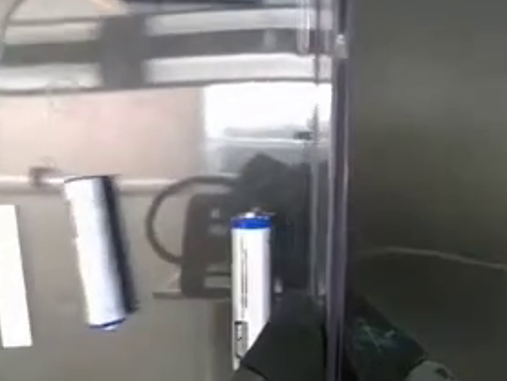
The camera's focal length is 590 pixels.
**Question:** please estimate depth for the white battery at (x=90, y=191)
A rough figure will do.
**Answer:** 16 cm

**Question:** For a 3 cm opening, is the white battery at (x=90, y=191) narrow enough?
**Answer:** Yes

